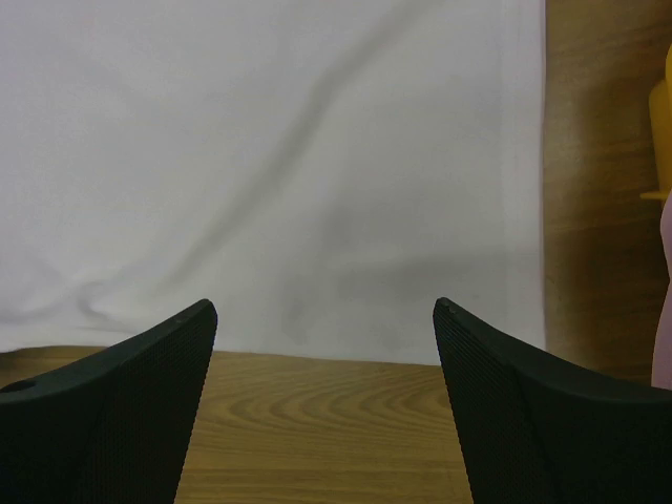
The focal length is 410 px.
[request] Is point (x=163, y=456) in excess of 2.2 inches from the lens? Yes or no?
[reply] yes
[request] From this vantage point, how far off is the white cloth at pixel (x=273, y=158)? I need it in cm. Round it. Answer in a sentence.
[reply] In this image, the depth of the white cloth at pixel (x=273, y=158) is roughly 24 centimetres.
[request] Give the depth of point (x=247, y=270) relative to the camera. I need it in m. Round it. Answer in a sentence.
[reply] The estimated depth of point (x=247, y=270) from the camera is 0.25 metres.
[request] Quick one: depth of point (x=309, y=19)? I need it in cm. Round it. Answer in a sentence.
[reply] From where the picture was taken, point (x=309, y=19) is about 22 centimetres away.
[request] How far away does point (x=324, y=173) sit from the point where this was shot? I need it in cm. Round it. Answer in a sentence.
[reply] Looking through the camera, point (x=324, y=173) is about 23 centimetres away.
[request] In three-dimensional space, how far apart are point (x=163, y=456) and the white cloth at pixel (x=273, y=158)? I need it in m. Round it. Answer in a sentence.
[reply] Between point (x=163, y=456) and the white cloth at pixel (x=273, y=158), the distance is 0.17 metres.
